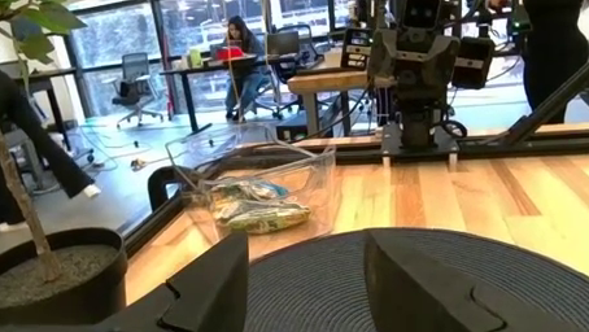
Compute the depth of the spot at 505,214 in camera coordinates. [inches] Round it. ~21 inches
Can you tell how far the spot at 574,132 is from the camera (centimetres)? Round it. ~73 centimetres
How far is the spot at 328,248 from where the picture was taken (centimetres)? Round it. ~49 centimetres
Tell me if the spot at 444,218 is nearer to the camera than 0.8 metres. Yes
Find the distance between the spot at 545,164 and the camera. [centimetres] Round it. ~66 centimetres
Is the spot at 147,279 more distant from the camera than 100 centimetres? No
